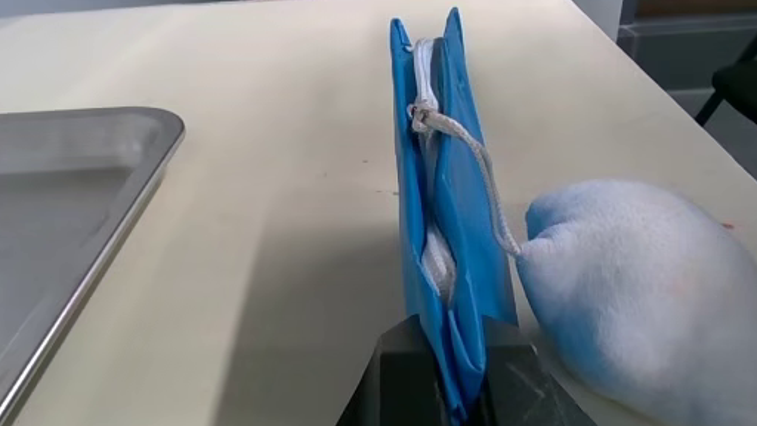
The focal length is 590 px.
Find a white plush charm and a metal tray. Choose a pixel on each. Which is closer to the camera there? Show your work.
White plush charm: at (654, 303), depth ≈ 13.5 cm
Metal tray: at (3, 281), depth ≈ 23.5 cm
Depths: 13.5 < 23.5
Closer: white plush charm
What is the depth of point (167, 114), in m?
0.303
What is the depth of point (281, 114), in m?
0.348
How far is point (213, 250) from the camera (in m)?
0.239
